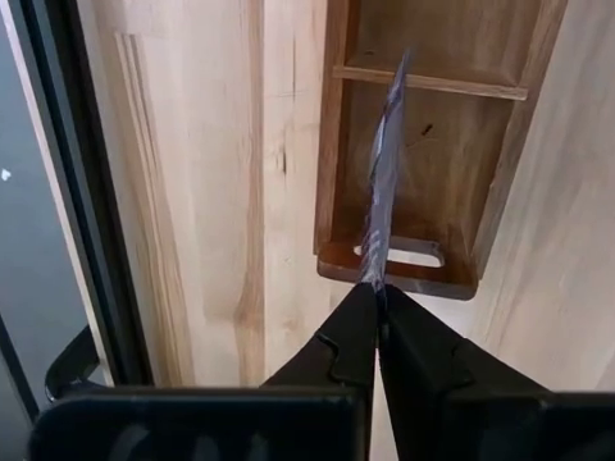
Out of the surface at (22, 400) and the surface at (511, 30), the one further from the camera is the surface at (22, 400).
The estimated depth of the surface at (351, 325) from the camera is 7.8 cm.
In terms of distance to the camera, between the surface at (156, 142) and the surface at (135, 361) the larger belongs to the surface at (135, 361).
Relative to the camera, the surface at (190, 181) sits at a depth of 24.8 cm.
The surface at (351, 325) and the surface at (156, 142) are 19.9 cm apart.
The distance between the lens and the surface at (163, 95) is 22.7 cm.
